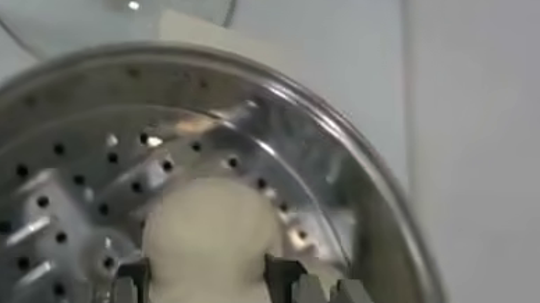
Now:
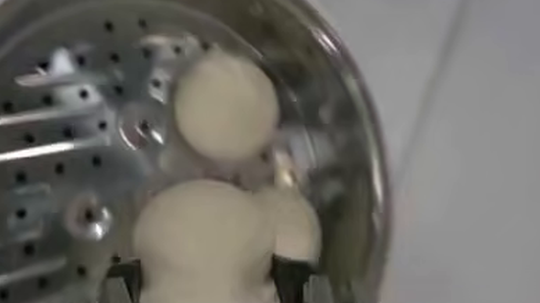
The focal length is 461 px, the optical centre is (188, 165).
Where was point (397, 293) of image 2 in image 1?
[465, 282]
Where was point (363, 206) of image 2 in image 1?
[392, 244]
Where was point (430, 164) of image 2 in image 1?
[440, 126]
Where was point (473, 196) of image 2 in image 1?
[503, 148]
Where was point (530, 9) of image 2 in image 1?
out of view
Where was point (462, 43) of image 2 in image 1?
out of view
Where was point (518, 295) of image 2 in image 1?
out of view
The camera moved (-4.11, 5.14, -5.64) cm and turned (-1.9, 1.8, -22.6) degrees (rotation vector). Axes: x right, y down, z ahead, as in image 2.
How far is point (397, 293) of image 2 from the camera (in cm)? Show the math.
In image 1: (465, 282)
Lens distortion: small
Without the rotation = (465, 282) rotated by (1.9, -1.8, 22.6) degrees = (382, 356)
Disparity in y = 356 - 293 = 63 px
Pixels from centre = 356 - 165 = 191 px
Depth = (focal length * move down - pixels from centre * move ahead) / disparity = (461 * 5.14 - 191 * (-5.64)) / 63 = (2369.54 - (-1077.24)) / 63 = 3446.78 / 63 = 54.7 cm
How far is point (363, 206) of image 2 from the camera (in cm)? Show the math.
In image 1: (392, 244)
Lens distortion: small
Without the rotation = (392, 244) rotated by (1.9, -1.8, 22.6) degrees = (332, 296)
Disparity in y = 296 - 206 = 90 px
Pixels from centre = 296 - 165 = 131 px
Depth = (focal length * move down - pixels from centre * move ahead) / disparity = (461 * 5.14 - 131 * (-5.64)) / 90 = (2369.54 - (-738.84)) / 90 = 3108.38 / 90 = 34.5 cm
